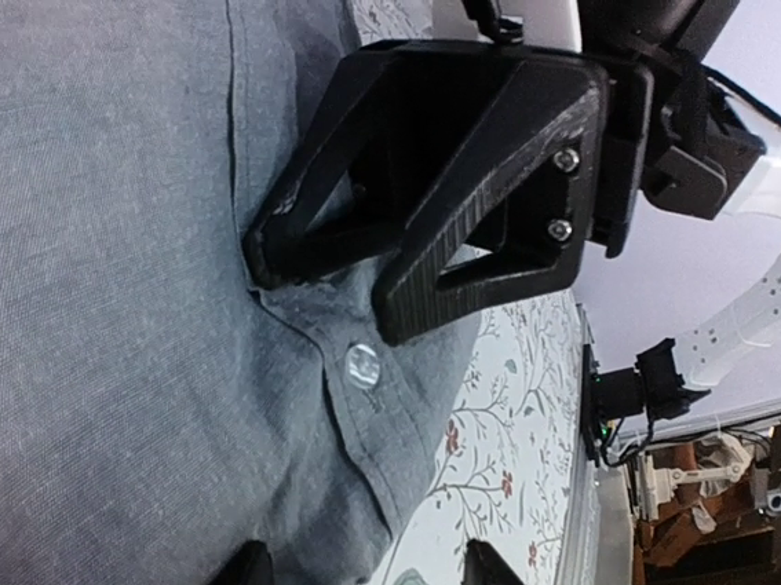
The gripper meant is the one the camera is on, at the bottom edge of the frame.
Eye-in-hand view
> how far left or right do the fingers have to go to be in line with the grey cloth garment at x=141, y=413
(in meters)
Roughly 0.04 meters to the left for the grey cloth garment at x=141, y=413.
